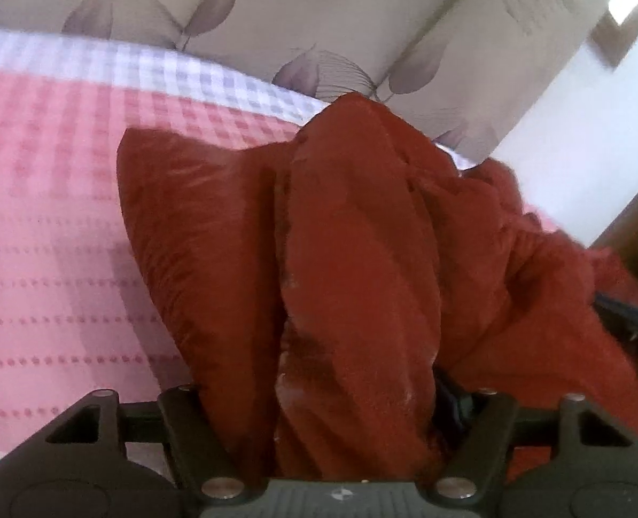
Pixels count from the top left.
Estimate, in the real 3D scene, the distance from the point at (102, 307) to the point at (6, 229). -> 6.4 centimeters
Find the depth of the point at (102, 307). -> 14.6 centimeters.
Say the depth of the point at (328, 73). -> It's 42.9 centimeters away.
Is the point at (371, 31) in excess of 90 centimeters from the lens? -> No.
